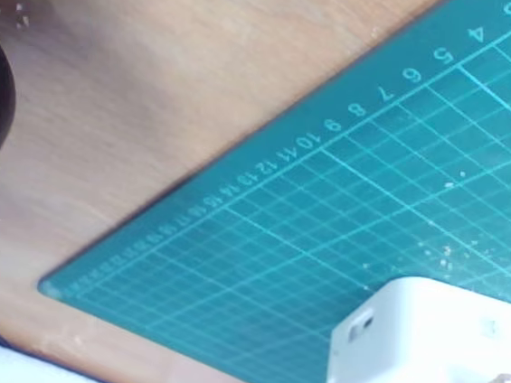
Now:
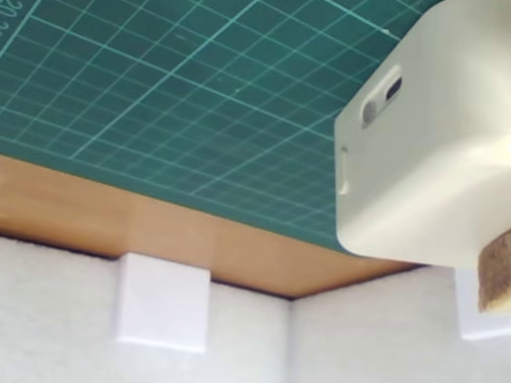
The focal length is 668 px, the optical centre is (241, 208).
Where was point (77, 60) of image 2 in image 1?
[172, 275]
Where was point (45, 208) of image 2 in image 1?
[115, 356]
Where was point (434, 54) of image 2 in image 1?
[390, 310]
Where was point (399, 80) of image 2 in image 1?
[371, 318]
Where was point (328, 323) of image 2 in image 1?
out of view
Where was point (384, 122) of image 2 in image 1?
[361, 343]
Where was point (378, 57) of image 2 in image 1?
[361, 299]
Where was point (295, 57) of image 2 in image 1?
[309, 292]
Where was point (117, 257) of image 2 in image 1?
out of view
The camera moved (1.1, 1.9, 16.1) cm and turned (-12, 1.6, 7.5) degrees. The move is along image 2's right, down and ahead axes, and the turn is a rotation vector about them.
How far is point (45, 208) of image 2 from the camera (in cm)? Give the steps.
Match in image 1: (115, 356)
Lens distortion: small
Without the rotation = (115, 356) rotated by (12, -1.6, -7.5) degrees = (110, 230)
Parallax in x = 110 - 45 = 65 px
Pixels from centre = 110 - 241 = -131 px
Depth = (focal length * move right - pixels from centre * move ahead) / parallax = (668 * 1.1 - (-131) * 16.1) / 65 = (734.8 - (-2109.1)) / 65 = 2843.9 / 65 = 43.8 cm
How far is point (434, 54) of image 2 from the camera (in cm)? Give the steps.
Match in image 1: (390, 310)
Lens distortion: small
Without the rotation = (390, 310) rotated by (12, -1.6, -7.5) degrees = (372, 151)
Parallax in y = 151 - 54 = 97 px
Pixels from centre = 151 - 208 = -57 px
Depth = (focal length * move down - pixels from centre * move ahead) / parallax = (668 * 1.9 - (-57) * 16.1) / 97 = (1269.2 - (-917.7)) / 97 = 2186.9 / 97 = 22.5 cm
